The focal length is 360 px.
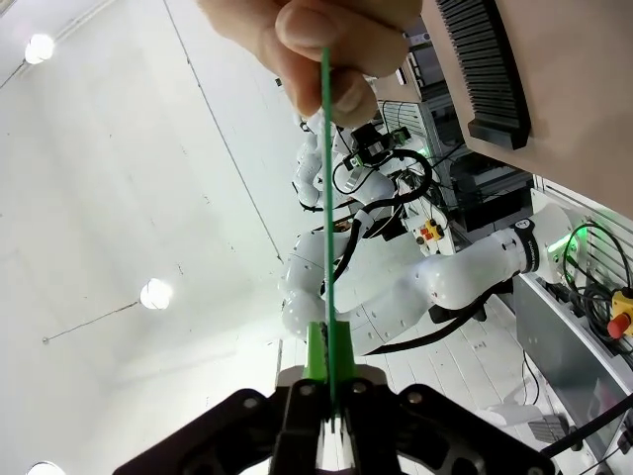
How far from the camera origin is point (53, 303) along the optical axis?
4001mm

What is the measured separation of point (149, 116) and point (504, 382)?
510.6cm

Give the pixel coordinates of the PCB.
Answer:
(325, 178)

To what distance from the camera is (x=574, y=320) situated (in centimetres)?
73.3

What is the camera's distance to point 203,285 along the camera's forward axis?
17.979ft

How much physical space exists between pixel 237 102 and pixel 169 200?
67.36 inches

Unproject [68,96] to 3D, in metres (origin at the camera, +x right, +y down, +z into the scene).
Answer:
(-3.619, -2.173, 3.928)

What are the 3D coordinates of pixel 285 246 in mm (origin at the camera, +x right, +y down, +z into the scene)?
(-505, 5, 5389)

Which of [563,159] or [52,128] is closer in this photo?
[563,159]

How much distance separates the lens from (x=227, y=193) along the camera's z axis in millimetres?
4909

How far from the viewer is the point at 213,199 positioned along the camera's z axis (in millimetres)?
4919

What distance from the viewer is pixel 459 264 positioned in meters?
0.725

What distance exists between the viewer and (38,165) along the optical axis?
4.213m

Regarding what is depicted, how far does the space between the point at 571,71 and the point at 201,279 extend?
5.592 m

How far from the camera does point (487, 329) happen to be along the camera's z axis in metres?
3.032

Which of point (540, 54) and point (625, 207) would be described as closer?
point (625, 207)

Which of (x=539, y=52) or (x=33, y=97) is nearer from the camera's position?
(x=539, y=52)

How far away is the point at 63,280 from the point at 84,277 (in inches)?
16.96
